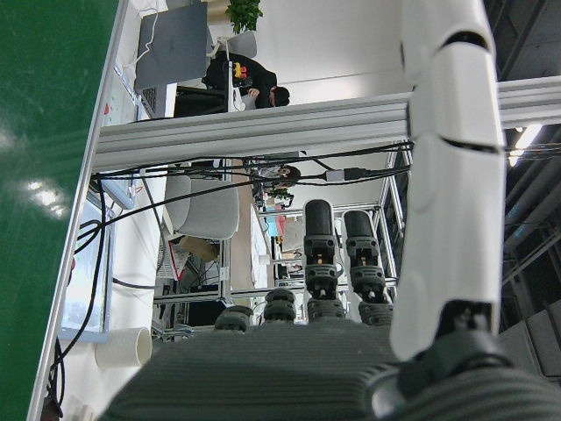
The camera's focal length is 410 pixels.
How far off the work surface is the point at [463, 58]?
23.9 cm
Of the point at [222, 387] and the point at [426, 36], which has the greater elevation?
the point at [426, 36]
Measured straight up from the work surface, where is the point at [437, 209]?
22.6 cm
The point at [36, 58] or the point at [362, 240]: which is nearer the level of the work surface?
the point at [36, 58]
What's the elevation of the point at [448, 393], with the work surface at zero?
22.1 cm
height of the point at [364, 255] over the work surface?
23.2 cm
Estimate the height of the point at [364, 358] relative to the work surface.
20.8 cm
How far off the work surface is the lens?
19.5 cm
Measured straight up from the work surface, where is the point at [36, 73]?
0.0 cm
